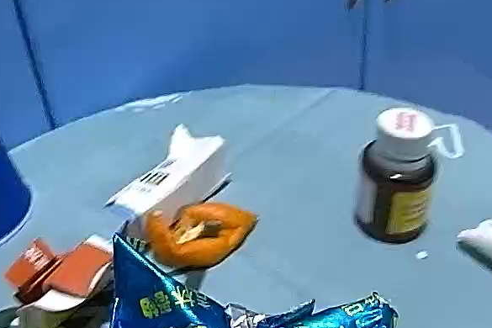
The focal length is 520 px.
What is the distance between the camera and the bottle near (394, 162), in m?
Somewhere near 0.265 metres.
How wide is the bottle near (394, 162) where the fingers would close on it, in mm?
Close to 40 millimetres.
